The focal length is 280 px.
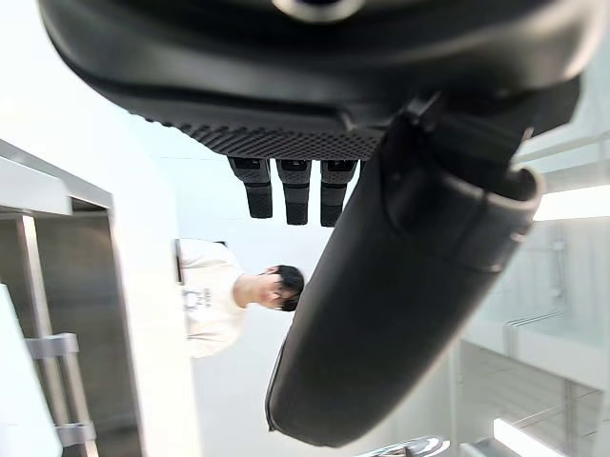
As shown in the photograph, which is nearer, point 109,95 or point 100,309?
point 109,95

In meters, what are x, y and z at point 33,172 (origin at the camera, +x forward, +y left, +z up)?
(0.227, 0.230, 0.056)

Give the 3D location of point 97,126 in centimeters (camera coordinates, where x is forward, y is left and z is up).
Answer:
(36.2, 28.3, 14.9)

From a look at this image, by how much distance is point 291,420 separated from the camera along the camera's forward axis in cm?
8.9

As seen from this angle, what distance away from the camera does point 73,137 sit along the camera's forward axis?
298 mm

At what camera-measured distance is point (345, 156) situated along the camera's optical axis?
3.24 inches

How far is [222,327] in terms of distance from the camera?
1.177 meters

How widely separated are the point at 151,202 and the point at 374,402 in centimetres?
68.0

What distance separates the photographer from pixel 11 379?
0.171 meters

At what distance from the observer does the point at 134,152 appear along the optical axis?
1.712 ft

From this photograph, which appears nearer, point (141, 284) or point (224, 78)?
point (224, 78)

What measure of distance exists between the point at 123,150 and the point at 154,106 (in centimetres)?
51.1

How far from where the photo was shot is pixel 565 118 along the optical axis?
47 millimetres

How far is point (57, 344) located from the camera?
0.912 feet

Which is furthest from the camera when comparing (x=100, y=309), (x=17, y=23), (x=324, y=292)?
(x=100, y=309)

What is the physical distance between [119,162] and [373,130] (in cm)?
50.1

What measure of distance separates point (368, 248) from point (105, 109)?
0.492 metres

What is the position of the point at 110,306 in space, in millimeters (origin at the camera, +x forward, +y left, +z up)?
(379, 279, -85)

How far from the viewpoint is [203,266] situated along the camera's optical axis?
113.5cm

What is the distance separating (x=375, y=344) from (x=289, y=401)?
0.038 m

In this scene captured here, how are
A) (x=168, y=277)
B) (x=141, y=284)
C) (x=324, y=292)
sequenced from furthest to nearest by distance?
(x=168, y=277)
(x=141, y=284)
(x=324, y=292)

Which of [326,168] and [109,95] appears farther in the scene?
[326,168]

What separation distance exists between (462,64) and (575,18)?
0.015m
